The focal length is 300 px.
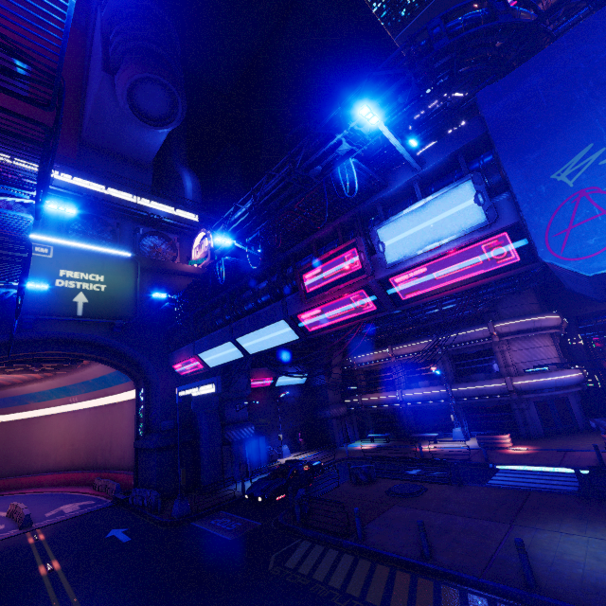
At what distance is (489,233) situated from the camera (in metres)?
8.77

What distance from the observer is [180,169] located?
129 ft

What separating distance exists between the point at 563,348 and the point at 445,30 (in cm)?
2852

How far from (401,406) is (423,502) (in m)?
16.8

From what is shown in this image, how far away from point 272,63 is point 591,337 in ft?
208

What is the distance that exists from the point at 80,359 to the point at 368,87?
2932 inches

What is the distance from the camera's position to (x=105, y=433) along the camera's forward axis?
31562 millimetres

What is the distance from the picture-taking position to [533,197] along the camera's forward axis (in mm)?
7824

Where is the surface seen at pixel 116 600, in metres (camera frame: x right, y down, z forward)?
(-6.44, 10.31, 10.49)

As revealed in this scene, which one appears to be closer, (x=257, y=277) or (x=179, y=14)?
(x=257, y=277)

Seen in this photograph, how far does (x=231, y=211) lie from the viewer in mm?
29094

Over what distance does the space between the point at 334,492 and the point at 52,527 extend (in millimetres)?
18217

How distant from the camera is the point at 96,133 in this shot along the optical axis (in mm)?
34031

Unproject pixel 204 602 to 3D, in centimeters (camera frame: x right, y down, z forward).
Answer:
(-314, 960, 970)

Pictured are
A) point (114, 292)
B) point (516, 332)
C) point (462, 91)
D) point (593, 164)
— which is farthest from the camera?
point (462, 91)

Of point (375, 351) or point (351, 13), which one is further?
point (351, 13)

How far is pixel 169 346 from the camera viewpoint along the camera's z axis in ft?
82.7

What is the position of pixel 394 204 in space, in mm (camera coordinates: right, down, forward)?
(3633, -3934, 12047)

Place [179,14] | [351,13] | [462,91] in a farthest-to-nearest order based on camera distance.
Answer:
[351,13] > [179,14] > [462,91]

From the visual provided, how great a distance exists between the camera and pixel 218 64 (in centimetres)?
5809

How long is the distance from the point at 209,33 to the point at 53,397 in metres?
62.1

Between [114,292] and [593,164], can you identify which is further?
[114,292]

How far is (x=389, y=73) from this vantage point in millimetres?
17156
